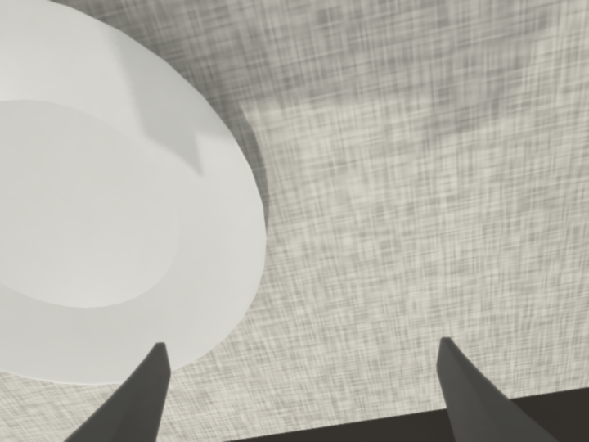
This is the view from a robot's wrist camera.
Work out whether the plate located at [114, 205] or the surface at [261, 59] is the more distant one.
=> The plate located at [114, 205].
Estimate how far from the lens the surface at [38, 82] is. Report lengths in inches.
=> 7.4 in.
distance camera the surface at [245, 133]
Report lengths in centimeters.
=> 20.8 cm.
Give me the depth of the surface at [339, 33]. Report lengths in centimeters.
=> 18.7 cm.
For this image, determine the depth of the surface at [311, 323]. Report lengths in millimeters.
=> 271 mm.
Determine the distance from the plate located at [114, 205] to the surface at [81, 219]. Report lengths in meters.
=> 0.020 m.
